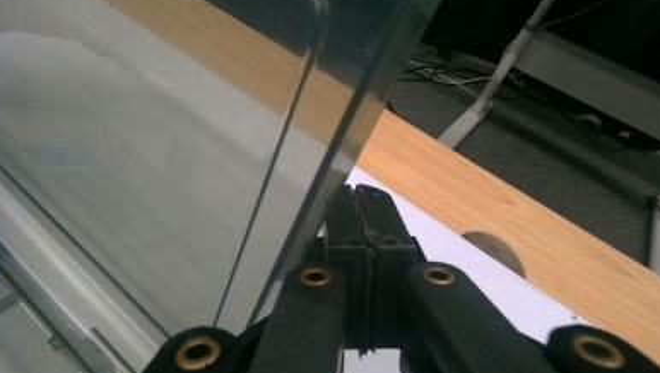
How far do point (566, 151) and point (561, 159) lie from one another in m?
0.080

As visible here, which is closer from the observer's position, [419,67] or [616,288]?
[616,288]

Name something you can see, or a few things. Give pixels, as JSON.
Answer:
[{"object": "lid", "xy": [216, 117]}]

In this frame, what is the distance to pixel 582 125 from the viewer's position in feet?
5.537

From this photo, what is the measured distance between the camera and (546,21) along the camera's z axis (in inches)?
53.51

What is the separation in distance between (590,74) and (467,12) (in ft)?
2.208

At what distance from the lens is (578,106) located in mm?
1681

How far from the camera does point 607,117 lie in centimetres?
163.9

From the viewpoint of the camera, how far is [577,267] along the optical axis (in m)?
0.256

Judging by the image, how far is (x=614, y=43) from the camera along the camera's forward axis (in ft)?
4.553

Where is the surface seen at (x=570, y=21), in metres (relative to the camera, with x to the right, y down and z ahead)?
(0.871, -0.599, 1.375)

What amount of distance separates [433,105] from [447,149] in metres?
1.320

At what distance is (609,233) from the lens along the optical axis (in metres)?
1.262

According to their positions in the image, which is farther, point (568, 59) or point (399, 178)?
point (568, 59)

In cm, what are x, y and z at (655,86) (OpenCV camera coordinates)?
(104.0, -31.9, 121.6)

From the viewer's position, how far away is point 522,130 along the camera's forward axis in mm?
1553

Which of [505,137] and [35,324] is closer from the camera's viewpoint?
[35,324]

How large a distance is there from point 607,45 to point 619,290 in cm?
153.0
